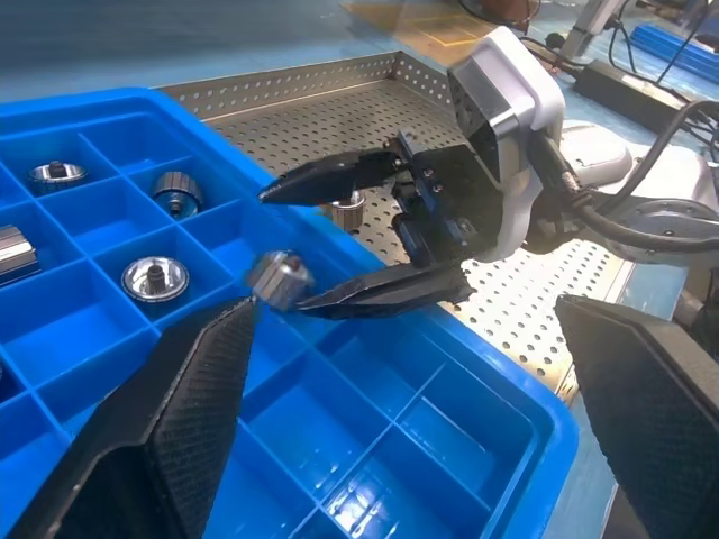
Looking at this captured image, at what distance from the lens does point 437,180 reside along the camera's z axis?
0.698 ft

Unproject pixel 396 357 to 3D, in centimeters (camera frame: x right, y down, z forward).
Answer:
(2.1, 5.0, 26.2)

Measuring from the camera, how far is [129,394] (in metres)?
0.064

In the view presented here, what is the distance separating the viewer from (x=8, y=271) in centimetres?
22.1

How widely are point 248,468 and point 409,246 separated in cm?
13.0

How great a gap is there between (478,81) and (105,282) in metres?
0.201

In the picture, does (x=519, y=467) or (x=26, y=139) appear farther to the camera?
(x=26, y=139)

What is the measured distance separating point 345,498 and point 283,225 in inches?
6.36

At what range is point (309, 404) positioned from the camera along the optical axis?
0.235m

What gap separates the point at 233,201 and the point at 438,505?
21.6 cm

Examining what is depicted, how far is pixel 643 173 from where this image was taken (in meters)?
0.217

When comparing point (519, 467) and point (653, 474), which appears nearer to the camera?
point (653, 474)

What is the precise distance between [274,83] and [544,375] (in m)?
0.391

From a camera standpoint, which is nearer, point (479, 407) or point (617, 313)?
point (617, 313)

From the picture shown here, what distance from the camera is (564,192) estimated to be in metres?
0.158

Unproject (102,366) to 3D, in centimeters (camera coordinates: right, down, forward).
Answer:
(-11.8, 4.2, 19.9)

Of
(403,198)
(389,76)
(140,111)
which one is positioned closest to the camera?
(403,198)

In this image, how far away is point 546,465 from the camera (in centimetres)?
19.5

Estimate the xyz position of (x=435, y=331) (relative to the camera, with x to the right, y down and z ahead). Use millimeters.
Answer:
(40, 31, 238)

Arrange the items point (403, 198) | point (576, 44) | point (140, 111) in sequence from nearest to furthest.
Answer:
point (403, 198) < point (140, 111) < point (576, 44)

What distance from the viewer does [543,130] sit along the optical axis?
161 mm

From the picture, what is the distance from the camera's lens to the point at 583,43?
1.002 metres

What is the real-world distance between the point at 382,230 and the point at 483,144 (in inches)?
8.05
